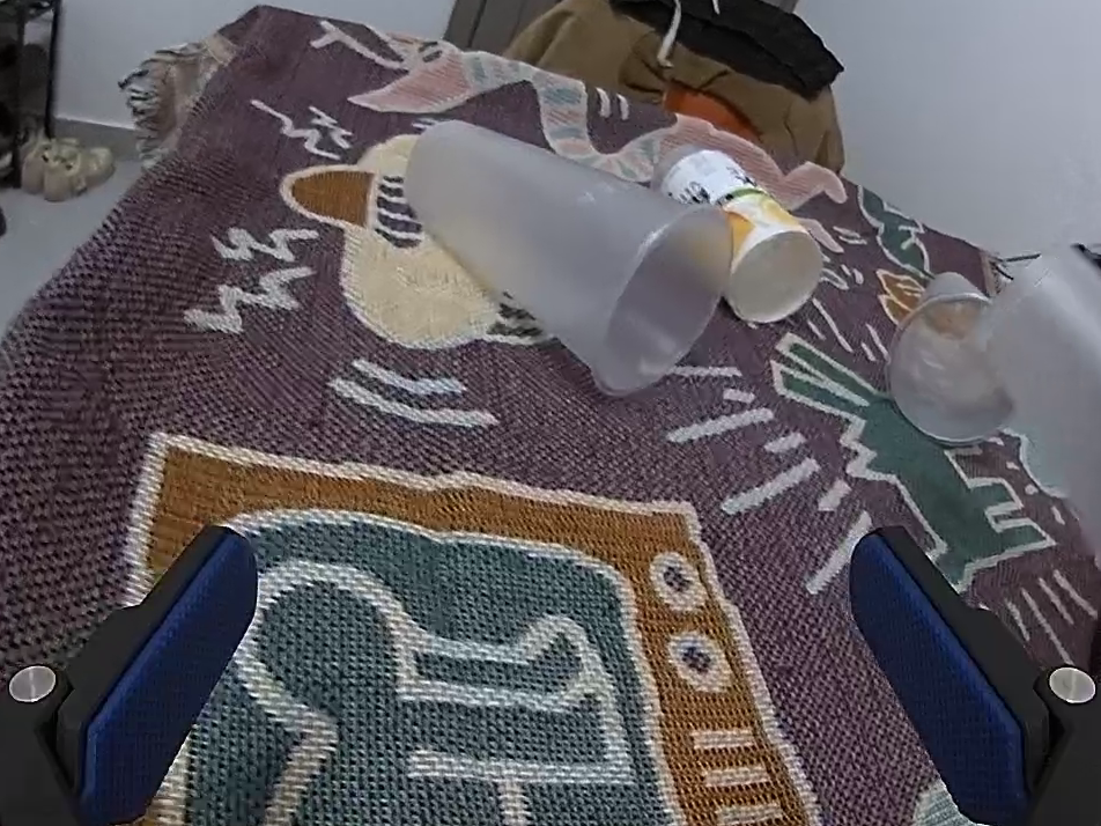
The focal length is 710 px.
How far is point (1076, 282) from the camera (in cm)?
20.2
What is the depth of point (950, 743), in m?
0.070
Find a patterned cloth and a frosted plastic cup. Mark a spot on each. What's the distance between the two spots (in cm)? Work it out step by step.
Patterned cloth: at (552, 732), depth ≈ 16.2 cm
Frosted plastic cup: at (615, 267), depth ≈ 25.6 cm
Difference in the image plane ≈ 12.7 cm
Depth difference = 25.6 - 16.2 = 9.4 cm
Distance = sqrt(difference in the image plane^2 + depth difference^2) = sqrt(12.7^2 + 9.4^2) = 15.8 cm
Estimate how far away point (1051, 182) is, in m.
1.009
